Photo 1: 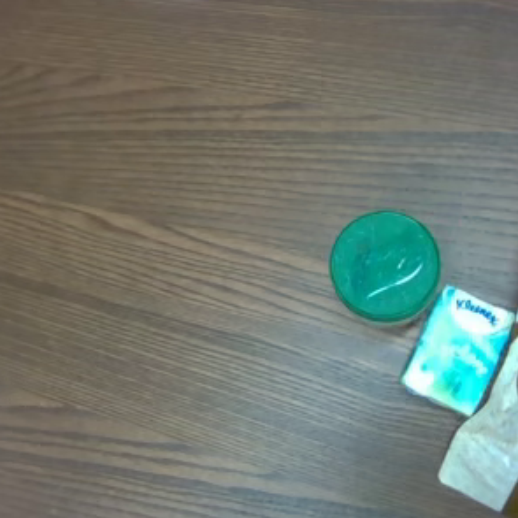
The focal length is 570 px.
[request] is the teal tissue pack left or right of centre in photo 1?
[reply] Right.
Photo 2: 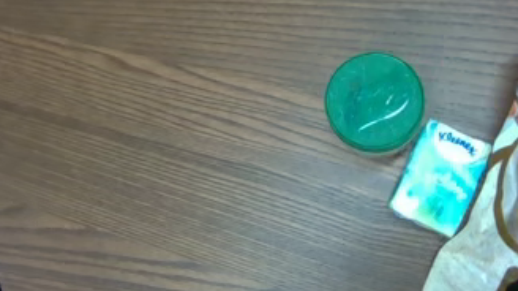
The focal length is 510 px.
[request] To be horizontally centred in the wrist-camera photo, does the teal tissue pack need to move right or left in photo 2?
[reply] Left.
